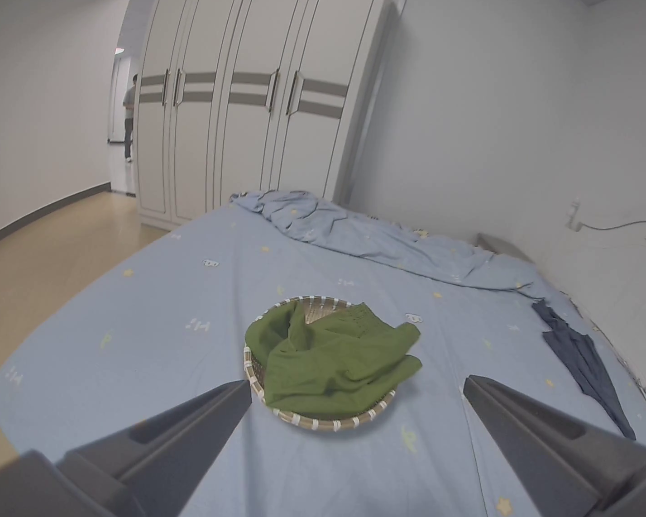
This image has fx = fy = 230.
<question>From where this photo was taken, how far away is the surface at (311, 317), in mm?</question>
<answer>493 mm, roughly.</answer>
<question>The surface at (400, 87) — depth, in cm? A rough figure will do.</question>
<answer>It's 140 cm away.</answer>
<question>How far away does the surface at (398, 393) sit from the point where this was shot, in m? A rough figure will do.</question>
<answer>It's roughly 0.40 m from the lens.</answer>
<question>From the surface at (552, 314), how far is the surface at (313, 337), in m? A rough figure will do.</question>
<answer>approx 1.10 m</answer>
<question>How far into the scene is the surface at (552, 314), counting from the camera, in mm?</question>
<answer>Looks like 727 mm.</answer>
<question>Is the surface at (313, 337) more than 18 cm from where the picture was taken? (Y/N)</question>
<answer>Y.</answer>
